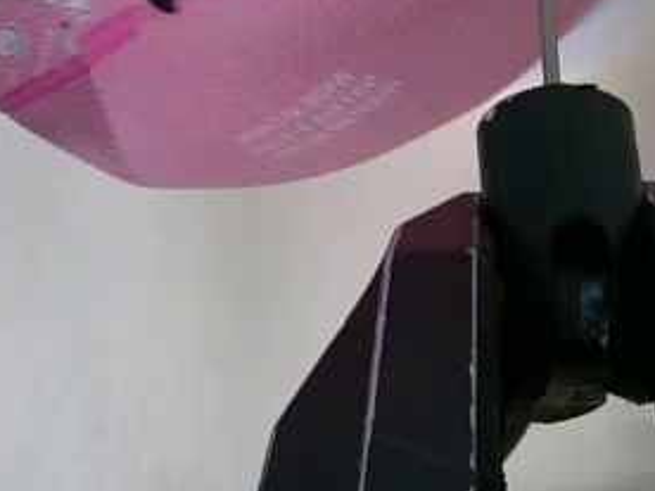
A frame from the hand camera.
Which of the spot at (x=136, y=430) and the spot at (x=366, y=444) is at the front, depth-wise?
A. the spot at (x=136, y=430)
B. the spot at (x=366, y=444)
B.

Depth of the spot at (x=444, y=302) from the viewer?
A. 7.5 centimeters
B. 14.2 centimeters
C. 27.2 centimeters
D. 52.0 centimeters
A.

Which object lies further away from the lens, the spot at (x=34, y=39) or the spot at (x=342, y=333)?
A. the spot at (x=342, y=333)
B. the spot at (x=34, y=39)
B.

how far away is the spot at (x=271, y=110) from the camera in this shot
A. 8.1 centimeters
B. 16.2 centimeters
B.

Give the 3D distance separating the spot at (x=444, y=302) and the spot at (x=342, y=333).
0.8 centimeters

